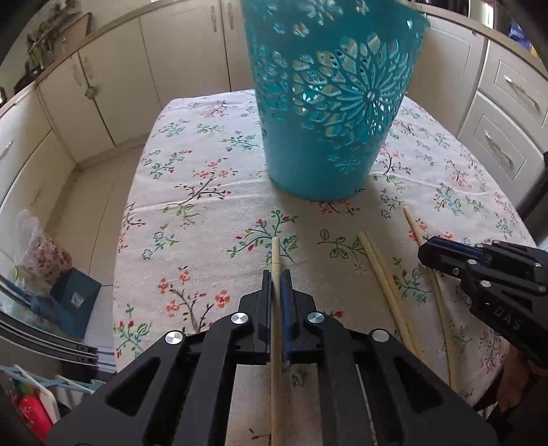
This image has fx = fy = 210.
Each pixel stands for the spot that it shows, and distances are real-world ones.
straight-line distance the spot at 174,306 to the spot at 115,353: 6.4 cm.
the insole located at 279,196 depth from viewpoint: No insole in view.
distance camera to the teal basket located at 329,113: 10.4 cm.
